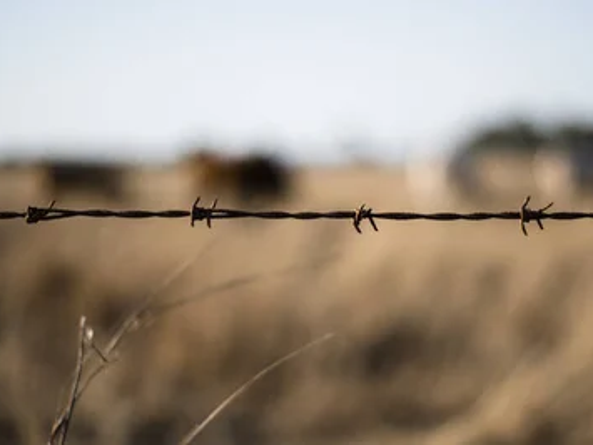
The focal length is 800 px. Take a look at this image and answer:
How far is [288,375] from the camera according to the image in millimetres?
5351

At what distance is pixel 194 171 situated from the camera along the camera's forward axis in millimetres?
24949

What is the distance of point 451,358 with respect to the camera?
5.69 metres

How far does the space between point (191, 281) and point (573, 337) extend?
347cm

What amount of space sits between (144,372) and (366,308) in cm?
211

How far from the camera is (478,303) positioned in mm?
6766

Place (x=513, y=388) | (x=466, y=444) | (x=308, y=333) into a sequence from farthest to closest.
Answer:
1. (x=308, y=333)
2. (x=513, y=388)
3. (x=466, y=444)

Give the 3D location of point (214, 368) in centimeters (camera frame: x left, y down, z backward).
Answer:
(55, 100, -555)

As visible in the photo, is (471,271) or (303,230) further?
(303,230)

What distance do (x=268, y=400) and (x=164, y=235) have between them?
772cm

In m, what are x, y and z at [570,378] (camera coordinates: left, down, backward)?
(-1.64, 0.94, -4.69)

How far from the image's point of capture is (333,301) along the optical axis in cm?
681

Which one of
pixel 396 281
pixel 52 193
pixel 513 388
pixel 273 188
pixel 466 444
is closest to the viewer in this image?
pixel 466 444

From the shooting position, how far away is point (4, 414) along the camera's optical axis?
4.43 m

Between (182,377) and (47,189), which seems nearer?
(182,377)

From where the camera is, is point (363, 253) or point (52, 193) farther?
point (52, 193)

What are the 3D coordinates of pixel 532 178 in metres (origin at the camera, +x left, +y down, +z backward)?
(-11.13, -2.09, -37.24)

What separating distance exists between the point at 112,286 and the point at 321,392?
2365 mm

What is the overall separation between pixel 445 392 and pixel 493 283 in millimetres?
2269

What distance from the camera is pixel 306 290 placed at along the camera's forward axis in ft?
23.0

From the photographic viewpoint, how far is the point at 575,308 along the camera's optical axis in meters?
6.08

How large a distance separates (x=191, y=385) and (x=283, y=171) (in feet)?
61.6

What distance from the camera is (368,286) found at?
7182mm
